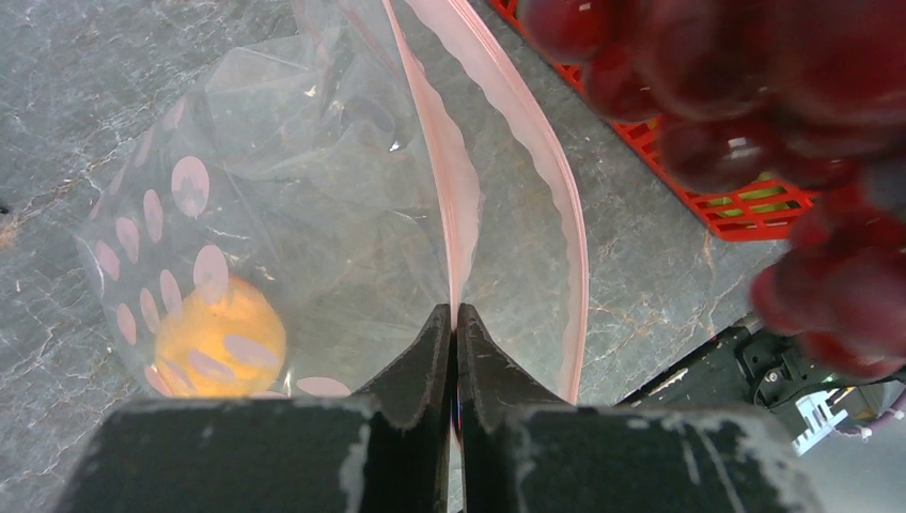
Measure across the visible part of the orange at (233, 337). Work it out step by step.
Real size ~ 8.6 cm
Edges: (157, 337), (285, 337)
Apparent size = 285 - 157 = 128 px
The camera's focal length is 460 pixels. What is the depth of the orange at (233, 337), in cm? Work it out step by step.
Distance = focal length * real size / apparent size = 460 * 8.6 / 128 = 30.9 cm
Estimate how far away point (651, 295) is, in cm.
41.8
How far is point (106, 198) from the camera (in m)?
0.330
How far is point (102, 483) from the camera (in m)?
0.030
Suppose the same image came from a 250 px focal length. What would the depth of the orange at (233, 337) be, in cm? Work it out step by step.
Distance = focal length * real size / apparent size = 250 * 8.6 / 128 = 16.8 cm
